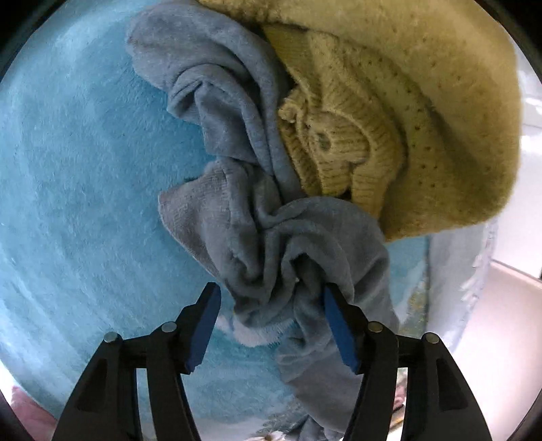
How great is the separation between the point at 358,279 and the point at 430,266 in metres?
0.190

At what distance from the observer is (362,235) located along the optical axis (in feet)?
0.370

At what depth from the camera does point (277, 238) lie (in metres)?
0.105

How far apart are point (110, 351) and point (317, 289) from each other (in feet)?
0.340

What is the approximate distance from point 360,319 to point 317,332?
0.141 feet

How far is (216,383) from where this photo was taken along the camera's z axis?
0.159m

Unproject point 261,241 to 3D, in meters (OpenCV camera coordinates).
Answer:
(-0.005, 0.005, 0.111)

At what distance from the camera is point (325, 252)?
0.098m

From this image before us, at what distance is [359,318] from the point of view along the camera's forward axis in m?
0.078

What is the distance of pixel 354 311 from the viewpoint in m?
0.082

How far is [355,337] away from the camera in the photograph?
68mm

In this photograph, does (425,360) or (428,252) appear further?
(428,252)

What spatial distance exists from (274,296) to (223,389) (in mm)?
142

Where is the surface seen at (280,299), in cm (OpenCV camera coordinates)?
(0.6, 3.6, 11.0)

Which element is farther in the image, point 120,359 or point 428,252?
point 428,252

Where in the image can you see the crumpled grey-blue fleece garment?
[257,210]

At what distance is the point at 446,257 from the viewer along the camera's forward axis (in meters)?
0.238

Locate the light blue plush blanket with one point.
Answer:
[84, 189]

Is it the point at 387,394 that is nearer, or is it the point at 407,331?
the point at 387,394
